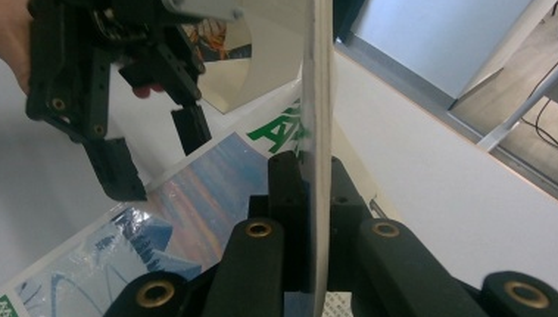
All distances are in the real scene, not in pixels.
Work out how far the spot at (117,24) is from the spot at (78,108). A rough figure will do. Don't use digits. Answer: five centimetres
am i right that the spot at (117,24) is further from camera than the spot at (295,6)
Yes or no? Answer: no
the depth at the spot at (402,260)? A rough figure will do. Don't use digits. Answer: six centimetres
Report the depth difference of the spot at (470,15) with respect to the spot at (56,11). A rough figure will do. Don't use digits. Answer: one hundred thirty-seven centimetres
